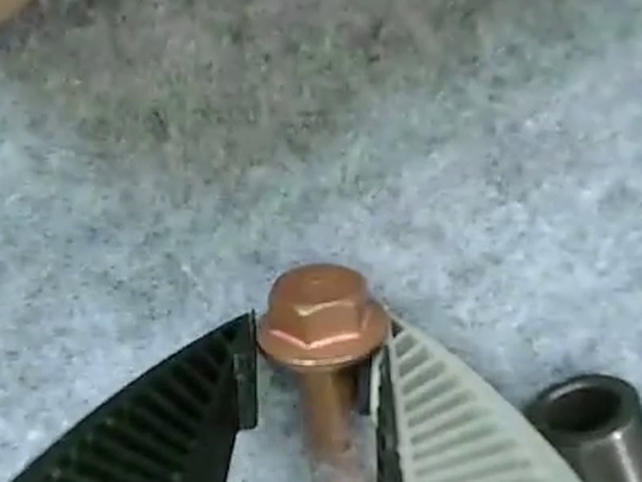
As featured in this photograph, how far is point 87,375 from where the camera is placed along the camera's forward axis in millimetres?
123

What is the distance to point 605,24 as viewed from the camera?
103 millimetres

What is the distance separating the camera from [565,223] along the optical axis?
0.113 meters

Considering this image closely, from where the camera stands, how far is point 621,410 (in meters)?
0.111

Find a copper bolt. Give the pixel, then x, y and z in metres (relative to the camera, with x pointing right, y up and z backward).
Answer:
[322, 319], at (0.000, -0.011, -0.105)

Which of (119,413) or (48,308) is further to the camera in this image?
(48,308)

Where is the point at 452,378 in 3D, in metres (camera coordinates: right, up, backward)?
(0.018, -0.019, -0.101)

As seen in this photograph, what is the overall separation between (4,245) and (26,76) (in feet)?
0.092

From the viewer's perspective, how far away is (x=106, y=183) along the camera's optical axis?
0.111 m

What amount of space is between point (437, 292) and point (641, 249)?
0.104 feet

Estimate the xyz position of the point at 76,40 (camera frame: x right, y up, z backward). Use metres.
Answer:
(-0.036, 0.029, -0.104)

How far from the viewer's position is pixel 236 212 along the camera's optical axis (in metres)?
0.113

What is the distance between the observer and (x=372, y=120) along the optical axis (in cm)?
10.8

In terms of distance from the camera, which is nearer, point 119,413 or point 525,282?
point 119,413

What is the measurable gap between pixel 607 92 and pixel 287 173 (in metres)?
0.048

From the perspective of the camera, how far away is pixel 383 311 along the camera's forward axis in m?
0.111
